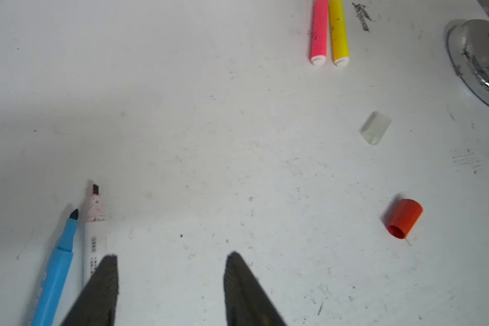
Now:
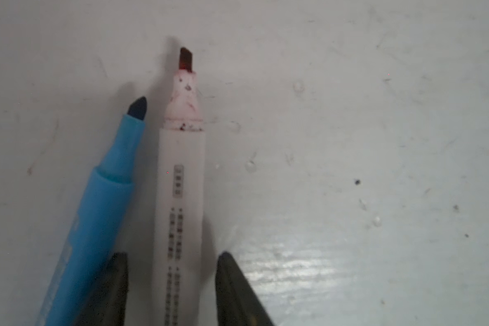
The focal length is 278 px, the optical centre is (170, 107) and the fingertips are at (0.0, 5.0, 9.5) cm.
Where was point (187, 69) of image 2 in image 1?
[96, 193]
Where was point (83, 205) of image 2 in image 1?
[49, 266]
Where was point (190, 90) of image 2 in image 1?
[97, 202]
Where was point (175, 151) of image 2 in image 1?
[92, 230]
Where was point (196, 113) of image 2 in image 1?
[101, 212]
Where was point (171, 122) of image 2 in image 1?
[89, 218]
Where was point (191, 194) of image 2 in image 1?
[100, 250]
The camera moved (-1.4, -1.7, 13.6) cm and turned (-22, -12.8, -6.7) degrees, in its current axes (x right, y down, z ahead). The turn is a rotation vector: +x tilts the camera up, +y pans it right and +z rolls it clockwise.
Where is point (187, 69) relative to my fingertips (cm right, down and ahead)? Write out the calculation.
Same point in image 1: (96, 193)
Lens distortion: small
Without the rotation = (96, 193) rotated by (22, 12.8, 6.7) degrees = (159, 77)
Disparity in x = 159 - 187 = -28 px
Pixels from centre = 159 - 170 = -11 px
Depth = (focal length * move right - pixels from centre * move ahead) / disparity = (278 * (-1.4) - (-11) * 13.6) / (-28) = (-389.2 - (-149.6)) / (-28) = -239.6 / (-28) = 8.6 cm
Right of the camera = (x - centre x) * depth / focal length = (187 - 170) * 8.6 / 278 = 0.5 cm
Down from the camera = (y - centre y) * depth / focal length = (69 - 107) * 8.6 / 278 = -1.2 cm
From the fingertips = (right, down, depth) - fingertips = (0.5, -1.2, 8.6) - (0.0, 5.0, 9.5) = (0.5, -6.2, -0.9) cm
Between the fingers? no
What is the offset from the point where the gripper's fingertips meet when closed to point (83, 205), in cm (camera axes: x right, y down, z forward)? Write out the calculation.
Same point in image 1: (49, 266)
Lens distortion: small, but non-square pixels can throw off triangulation
Estimated depth: about 8.9 cm
Right of the camera: about -2.8 cm
Down from the camera: about 2.9 cm
From the fingertips = (right, down, depth) - fingertips = (-2.8, 2.9, 8.9) - (0.0, 5.0, 9.5) = (-2.8, -2.1, -0.6) cm
Between the fingers? no
